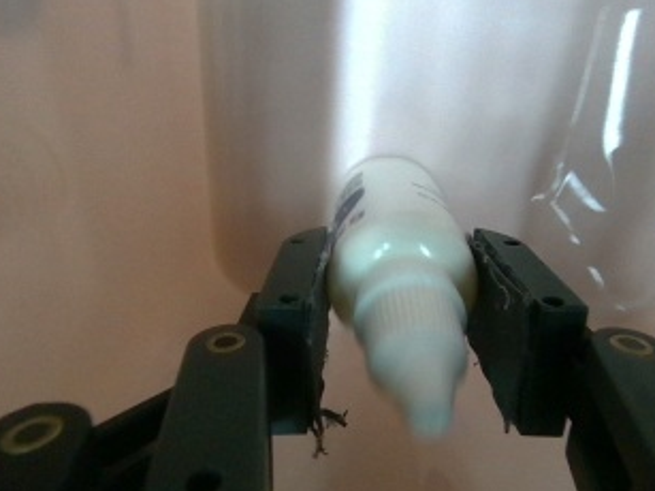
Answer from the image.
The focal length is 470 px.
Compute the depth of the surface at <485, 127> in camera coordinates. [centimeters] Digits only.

12.5

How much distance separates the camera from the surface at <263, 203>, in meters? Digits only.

0.143

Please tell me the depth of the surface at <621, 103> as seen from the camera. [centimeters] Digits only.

11.8

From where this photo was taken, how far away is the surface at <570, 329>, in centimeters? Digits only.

7.0

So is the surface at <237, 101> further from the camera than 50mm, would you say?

Yes

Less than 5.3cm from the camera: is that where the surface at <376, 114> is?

No

